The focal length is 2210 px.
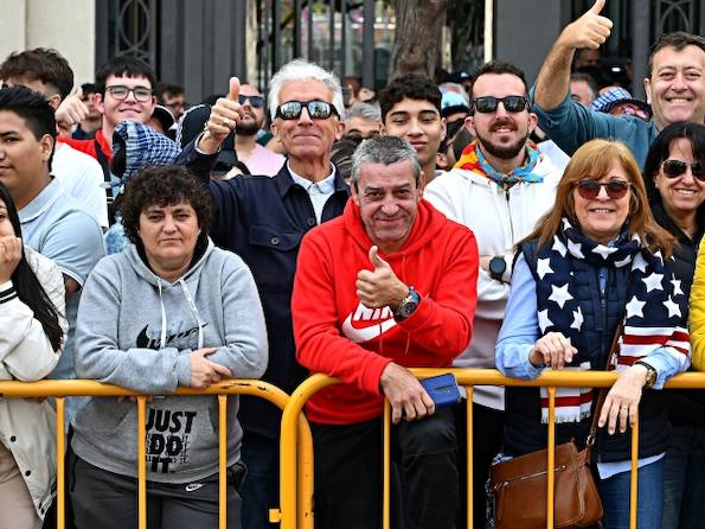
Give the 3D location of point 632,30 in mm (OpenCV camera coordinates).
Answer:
(1928, -1615, 15198)

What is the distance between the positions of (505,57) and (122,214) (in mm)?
9191

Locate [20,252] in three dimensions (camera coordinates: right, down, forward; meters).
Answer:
(-1.04, -0.04, 6.99)

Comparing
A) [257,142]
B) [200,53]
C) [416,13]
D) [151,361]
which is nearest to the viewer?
[151,361]

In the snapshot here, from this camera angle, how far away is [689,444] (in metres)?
7.24

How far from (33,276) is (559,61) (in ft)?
6.81

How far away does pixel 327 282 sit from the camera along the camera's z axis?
7.07 m

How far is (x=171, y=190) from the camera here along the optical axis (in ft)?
23.2

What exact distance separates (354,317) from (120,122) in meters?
4.09

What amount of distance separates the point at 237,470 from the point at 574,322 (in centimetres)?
120

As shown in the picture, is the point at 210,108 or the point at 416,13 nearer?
the point at 210,108

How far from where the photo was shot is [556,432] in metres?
7.04

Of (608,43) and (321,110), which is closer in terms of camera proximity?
(321,110)

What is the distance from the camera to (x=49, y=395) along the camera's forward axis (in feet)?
22.7

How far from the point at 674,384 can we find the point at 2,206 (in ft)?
7.15

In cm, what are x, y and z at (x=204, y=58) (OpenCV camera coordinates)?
(-100, -140, 1513)

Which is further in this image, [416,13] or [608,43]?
[608,43]

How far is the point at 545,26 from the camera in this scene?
1621cm

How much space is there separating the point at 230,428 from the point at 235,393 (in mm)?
234

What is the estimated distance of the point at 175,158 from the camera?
29.8ft

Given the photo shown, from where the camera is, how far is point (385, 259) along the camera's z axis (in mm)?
7096

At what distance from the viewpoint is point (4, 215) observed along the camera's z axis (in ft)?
22.9

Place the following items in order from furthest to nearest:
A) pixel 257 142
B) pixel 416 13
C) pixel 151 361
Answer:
1. pixel 416 13
2. pixel 257 142
3. pixel 151 361
